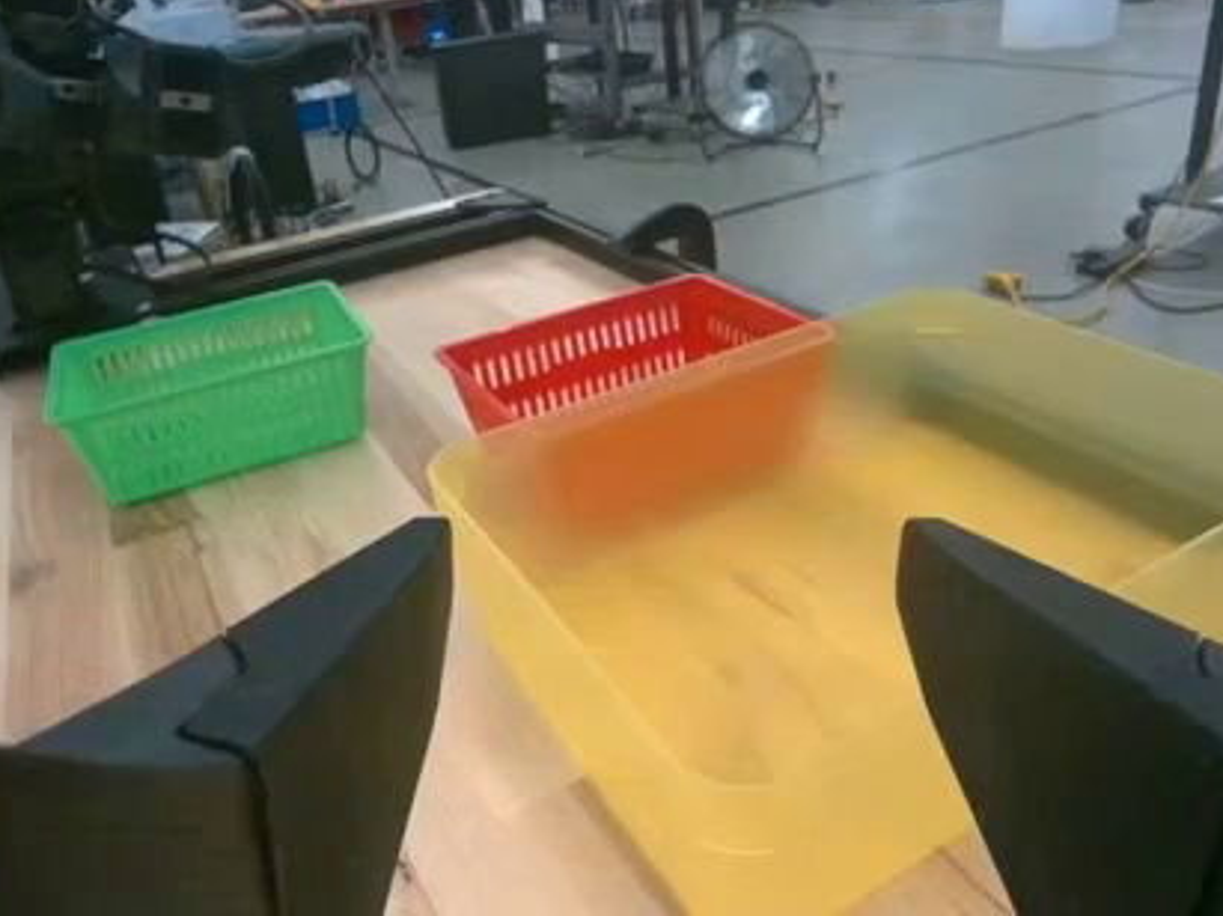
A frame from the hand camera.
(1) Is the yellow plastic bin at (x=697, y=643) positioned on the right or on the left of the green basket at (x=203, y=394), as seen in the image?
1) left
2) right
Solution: 2
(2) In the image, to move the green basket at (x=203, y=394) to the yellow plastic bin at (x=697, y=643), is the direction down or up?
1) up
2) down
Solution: 2
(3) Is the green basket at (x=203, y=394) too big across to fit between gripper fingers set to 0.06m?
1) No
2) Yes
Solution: 2
